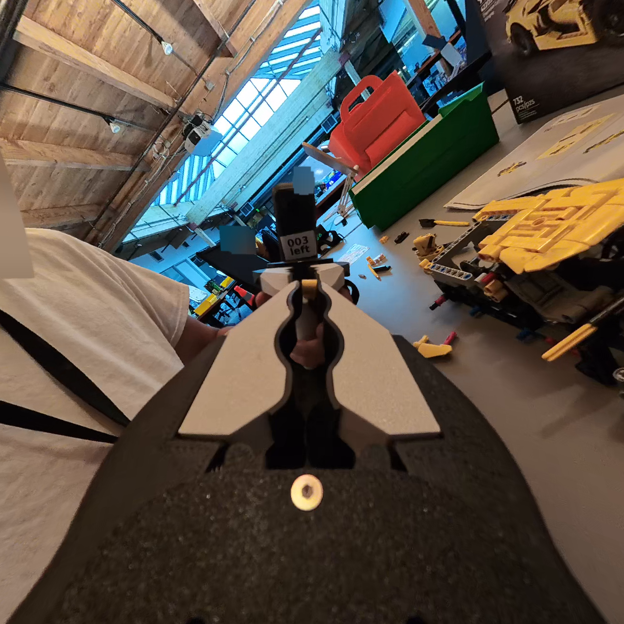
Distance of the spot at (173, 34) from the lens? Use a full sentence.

From the viewpoint of this photo, the spot at (173, 34) is 337.5 centimetres away.

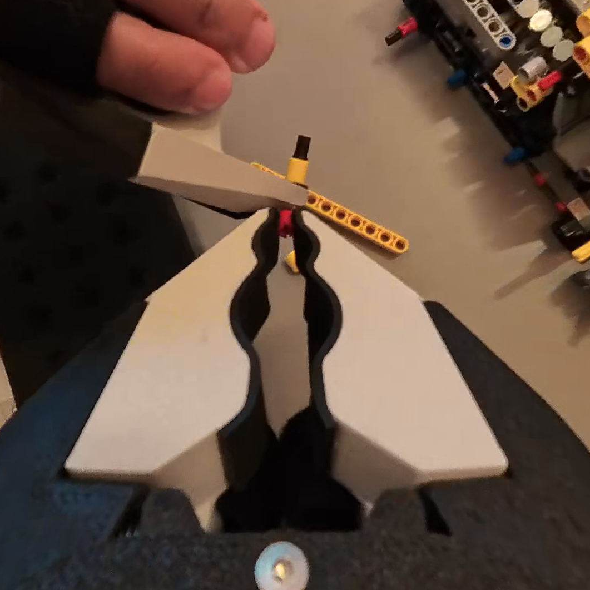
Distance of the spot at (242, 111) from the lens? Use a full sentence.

From the viewpoint of this photo, the spot at (242, 111) is 22.5 centimetres away.

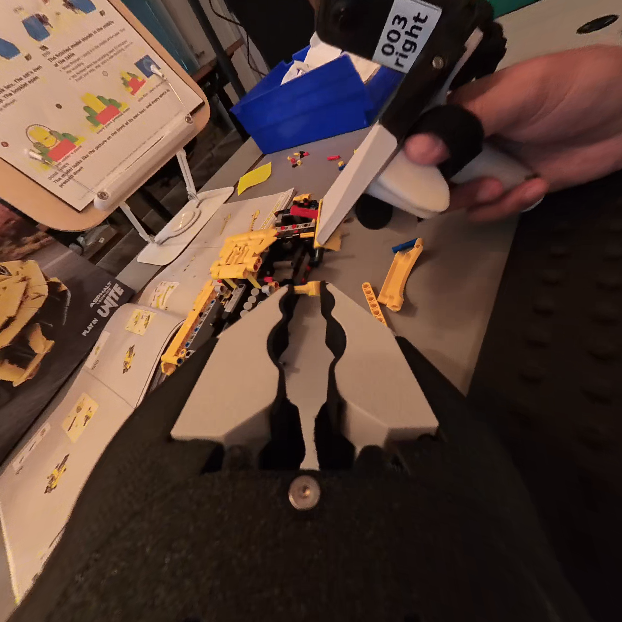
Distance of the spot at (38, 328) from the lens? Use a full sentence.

From the viewpoint of this photo, the spot at (38, 328) is 36.4 centimetres away.

